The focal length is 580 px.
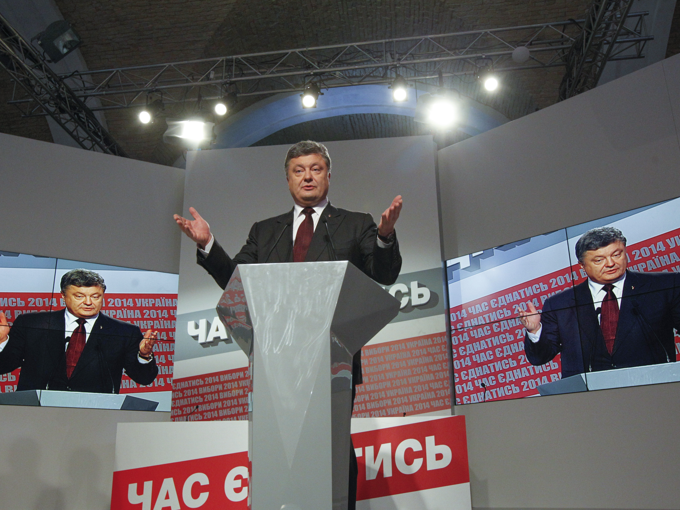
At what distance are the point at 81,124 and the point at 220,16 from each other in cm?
203

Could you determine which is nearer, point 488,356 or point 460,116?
point 488,356

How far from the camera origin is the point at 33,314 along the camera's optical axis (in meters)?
4.60

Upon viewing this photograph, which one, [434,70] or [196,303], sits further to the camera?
[434,70]

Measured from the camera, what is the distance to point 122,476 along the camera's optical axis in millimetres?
2381

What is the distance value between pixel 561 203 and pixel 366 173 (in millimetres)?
1678

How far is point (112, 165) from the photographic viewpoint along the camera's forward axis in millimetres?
5265

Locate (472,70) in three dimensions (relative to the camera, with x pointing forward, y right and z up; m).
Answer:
(7.19, 1.65, 2.30)

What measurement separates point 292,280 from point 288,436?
0.31 m

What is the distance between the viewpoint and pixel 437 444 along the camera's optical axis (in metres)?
2.20

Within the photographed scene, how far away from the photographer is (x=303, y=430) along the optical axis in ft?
3.73

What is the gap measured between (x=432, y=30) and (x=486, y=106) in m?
1.30

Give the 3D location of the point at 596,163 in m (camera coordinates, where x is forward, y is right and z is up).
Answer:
(4.38, 1.95, 0.70)

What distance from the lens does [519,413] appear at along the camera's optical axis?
431 cm

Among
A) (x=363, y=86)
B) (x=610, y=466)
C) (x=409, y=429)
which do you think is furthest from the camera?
(x=363, y=86)

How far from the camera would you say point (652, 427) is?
3699 mm

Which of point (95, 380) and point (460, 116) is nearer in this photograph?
point (95, 380)

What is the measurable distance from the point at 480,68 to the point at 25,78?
4816 mm

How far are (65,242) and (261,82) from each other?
12.8ft

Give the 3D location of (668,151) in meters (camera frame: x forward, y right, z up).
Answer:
(4.03, 2.31, 0.73)

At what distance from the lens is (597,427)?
3.93 m

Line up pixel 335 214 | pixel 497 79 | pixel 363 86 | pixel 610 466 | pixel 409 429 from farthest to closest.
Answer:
pixel 363 86 → pixel 497 79 → pixel 610 466 → pixel 409 429 → pixel 335 214

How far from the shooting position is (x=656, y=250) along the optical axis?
3.91 meters
